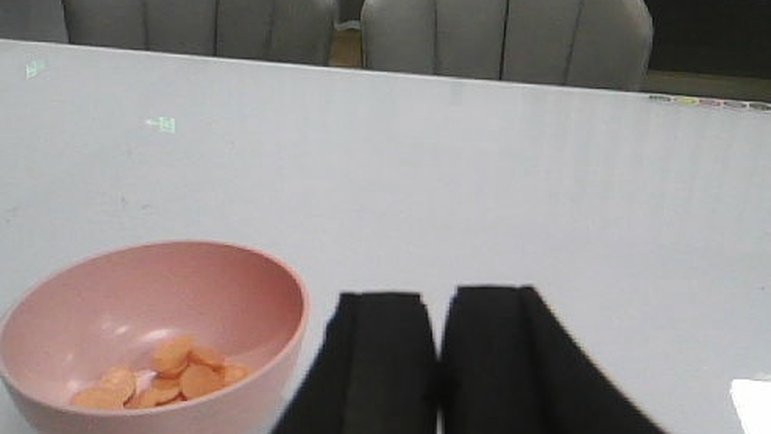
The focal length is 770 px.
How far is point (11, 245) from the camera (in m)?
0.51
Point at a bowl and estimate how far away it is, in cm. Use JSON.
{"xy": [97, 317], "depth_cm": 39.8}
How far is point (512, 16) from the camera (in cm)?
132.5
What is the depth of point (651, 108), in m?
0.85
